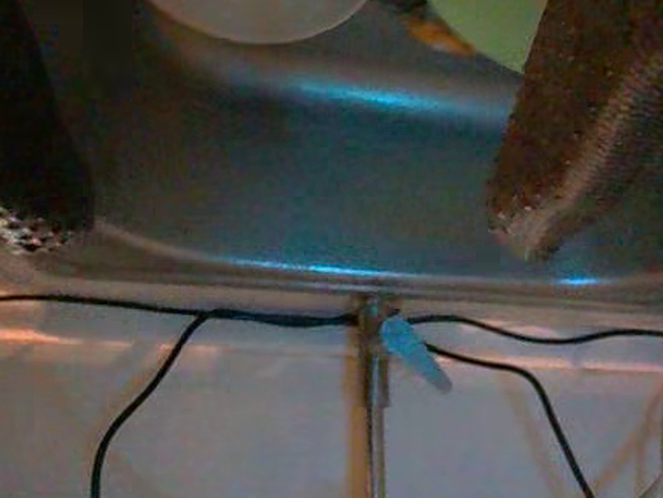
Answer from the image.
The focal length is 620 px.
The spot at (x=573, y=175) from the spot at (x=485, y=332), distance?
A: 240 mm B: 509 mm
B
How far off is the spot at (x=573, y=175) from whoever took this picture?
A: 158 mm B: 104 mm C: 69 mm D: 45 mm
C
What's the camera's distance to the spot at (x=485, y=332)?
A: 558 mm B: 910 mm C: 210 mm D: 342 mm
A
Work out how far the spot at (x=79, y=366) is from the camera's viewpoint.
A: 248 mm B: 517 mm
B
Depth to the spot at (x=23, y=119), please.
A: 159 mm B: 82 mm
B
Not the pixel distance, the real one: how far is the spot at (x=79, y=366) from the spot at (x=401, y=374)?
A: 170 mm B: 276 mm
B
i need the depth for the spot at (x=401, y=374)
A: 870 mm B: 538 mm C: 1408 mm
B
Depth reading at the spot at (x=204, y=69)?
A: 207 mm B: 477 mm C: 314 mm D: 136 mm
B
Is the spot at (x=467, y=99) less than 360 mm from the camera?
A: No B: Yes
A
